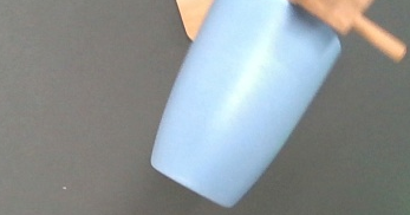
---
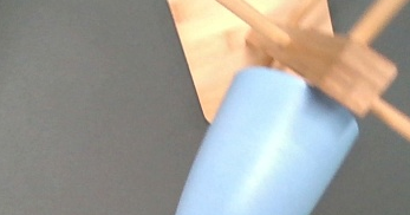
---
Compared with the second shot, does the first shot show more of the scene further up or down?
down
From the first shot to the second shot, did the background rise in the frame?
no
